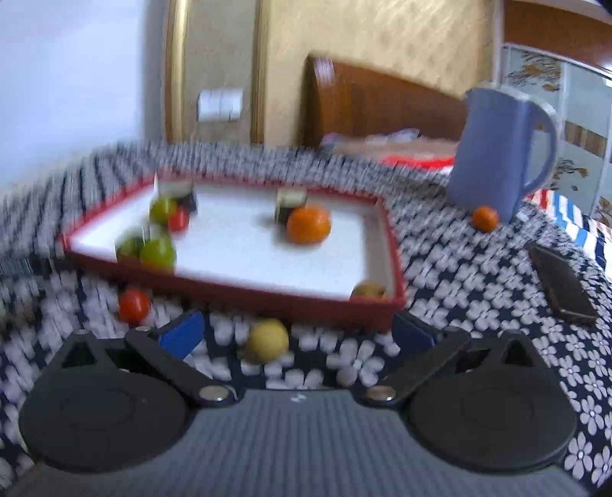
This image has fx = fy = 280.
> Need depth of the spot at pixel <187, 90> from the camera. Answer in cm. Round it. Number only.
89
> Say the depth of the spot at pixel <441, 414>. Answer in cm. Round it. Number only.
5
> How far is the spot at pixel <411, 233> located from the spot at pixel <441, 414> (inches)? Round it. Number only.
12
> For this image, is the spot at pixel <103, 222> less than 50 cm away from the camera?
yep
